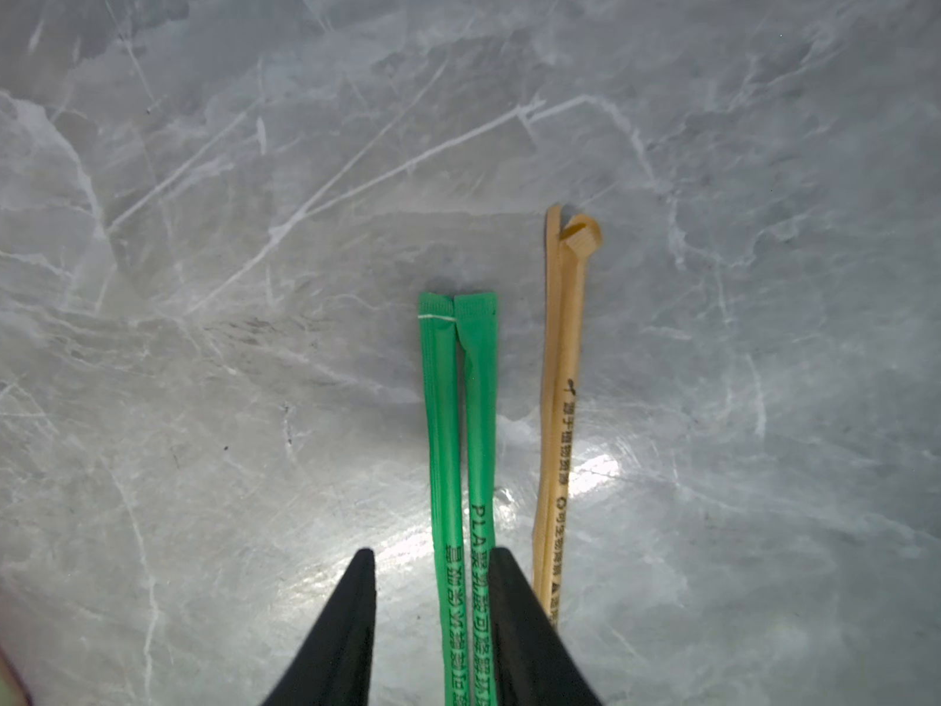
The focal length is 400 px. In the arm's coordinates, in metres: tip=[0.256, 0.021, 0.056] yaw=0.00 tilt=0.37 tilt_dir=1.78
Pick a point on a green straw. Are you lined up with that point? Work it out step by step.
Green straw: pixel (477, 327)
Where the gripper would land: (445, 489)
Error right in the picture: about 0.009 m
Error up in the picture: about 0.053 m
Picture right, in the arm's axes = (cos(yaw), sin(yaw)) = (cos(0.00), sin(0.00)) = (1.000, 0.000)
Picture up, in the arm's axes = (-sin(yaw), cos(yaw)) = (0.000, 1.000)
Move = error right * picture right + error up * picture up = 0.009 * (1.000, 0.000) + 0.053 * (0.000, 1.000) = (0.009, 0.053) m
Goal = tip + move = (0.256, 0.021) + (0.009, 0.053) = (0.265, 0.074) m
Distance to move = sqrt(0.009^2 + 0.053^2) = 0.054 m
Lined up (within 0.02 m)? 0.054 >= 0.02, so no
